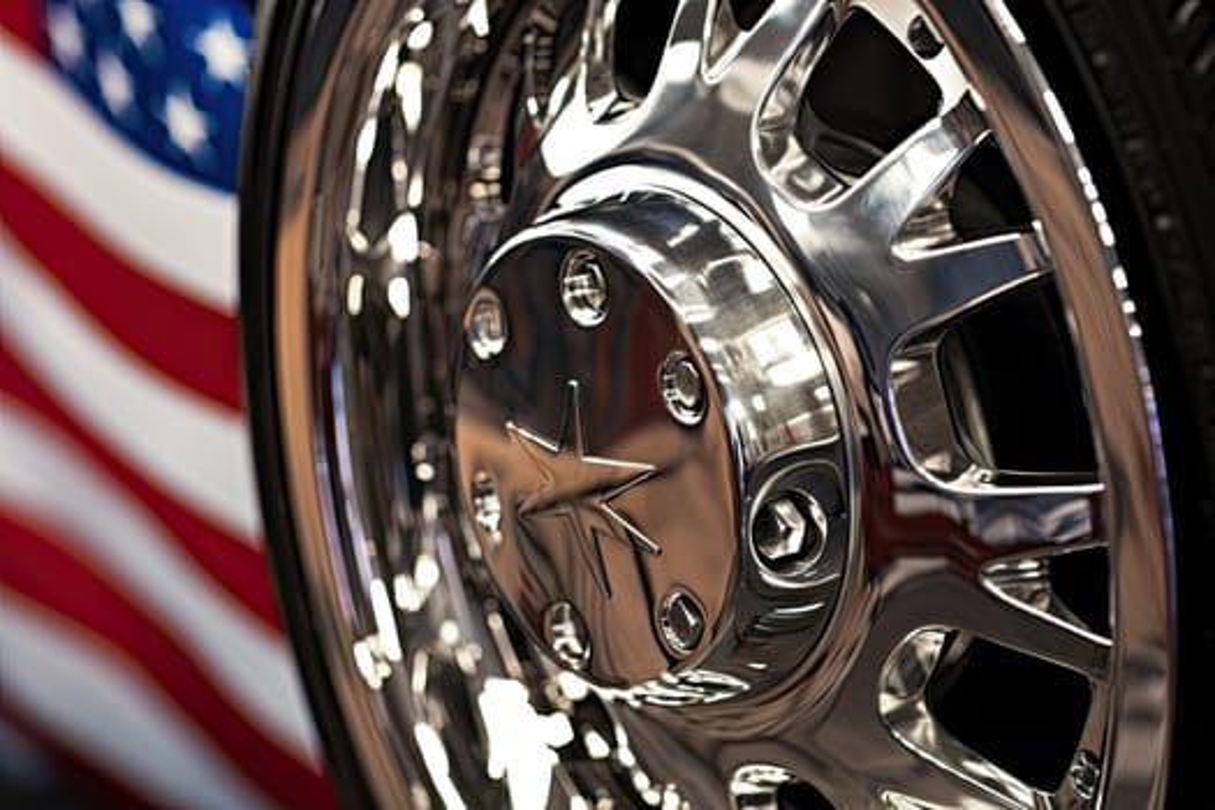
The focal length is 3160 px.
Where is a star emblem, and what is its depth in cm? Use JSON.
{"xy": [582, 489], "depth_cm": 112.0}
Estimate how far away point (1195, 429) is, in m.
0.927
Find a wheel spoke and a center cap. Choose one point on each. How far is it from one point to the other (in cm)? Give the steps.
Wheel spoke: at (1031, 630), depth: about 101.3 cm
Center cap: at (623, 433), depth: about 109.9 cm
Offset across the image: about 14.4 cm
Depth offset = 109.9 - 101.3 = 8.6 cm
Total distance = sqrt(offset across the image^2 + depth offset^2) = sqrt(14.4^2 + 8.6^2) = 16.8 cm
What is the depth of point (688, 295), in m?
1.068
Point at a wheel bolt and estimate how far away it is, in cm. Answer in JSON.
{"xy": [584, 290], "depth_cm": 110.9}
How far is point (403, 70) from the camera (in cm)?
123.7
